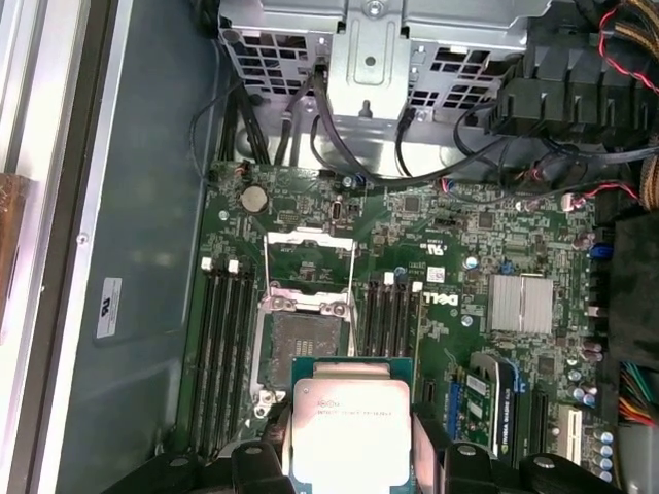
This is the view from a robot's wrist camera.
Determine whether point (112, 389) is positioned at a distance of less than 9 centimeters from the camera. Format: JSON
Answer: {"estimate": false}
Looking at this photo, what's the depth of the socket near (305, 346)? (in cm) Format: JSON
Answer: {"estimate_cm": 30.8}
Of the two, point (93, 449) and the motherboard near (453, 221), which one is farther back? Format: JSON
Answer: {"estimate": "motherboard near (453, 221)"}
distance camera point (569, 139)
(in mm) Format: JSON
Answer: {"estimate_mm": 271}
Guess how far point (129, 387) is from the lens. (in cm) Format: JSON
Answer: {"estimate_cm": 23.6}
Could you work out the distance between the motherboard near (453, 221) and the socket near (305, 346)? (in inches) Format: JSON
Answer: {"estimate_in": 5.8}
